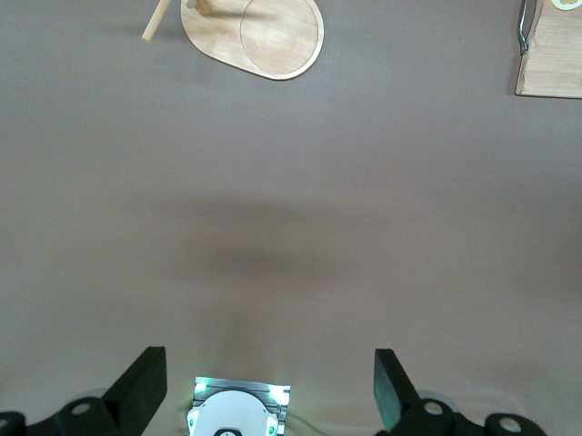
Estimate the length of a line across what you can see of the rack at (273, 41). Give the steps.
True span: about 20.6 cm
Opposite edges: (190, 39), (323, 39)
Span in pixels = 323 - 190 = 133 px
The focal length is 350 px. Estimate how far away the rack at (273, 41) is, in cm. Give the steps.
Depth = focal length * true span / span in pixels = 350 * 20.6 / 133 = 54.2 cm
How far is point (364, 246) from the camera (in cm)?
64.9
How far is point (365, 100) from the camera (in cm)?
57.7
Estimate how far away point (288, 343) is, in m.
0.705
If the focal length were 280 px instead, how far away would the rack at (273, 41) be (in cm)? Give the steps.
Depth = focal length * true span / span in pixels = 280 * 20.6 / 133 = 43.4 cm
